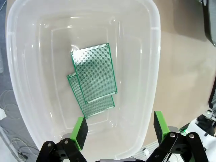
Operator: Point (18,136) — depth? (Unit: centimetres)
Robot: ~116.2 cm.
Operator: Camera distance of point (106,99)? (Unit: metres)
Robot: ~0.294 m.
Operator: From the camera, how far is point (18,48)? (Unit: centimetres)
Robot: ~12.4 cm.
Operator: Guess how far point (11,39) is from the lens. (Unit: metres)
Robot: ~0.103 m.
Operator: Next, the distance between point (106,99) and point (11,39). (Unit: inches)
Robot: ~9.3 in.
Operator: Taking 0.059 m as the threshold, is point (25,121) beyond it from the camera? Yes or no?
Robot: Yes.
